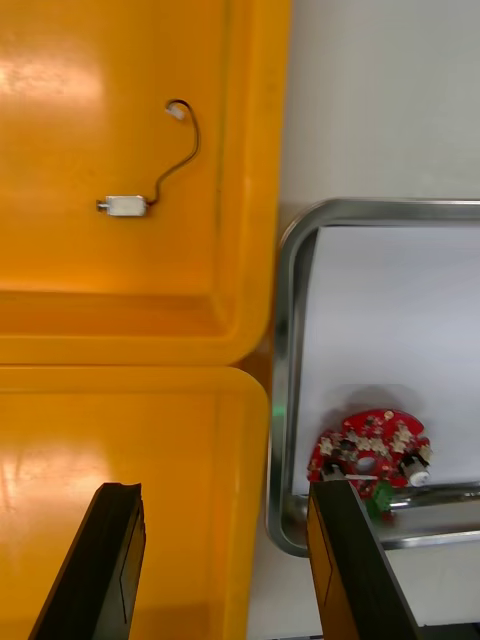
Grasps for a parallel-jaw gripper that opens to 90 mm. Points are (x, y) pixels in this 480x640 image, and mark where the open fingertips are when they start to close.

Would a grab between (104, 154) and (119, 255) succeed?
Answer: Yes

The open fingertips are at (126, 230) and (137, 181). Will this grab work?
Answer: Yes

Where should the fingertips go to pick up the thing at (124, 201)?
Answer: [[120, 177], [124, 233]]

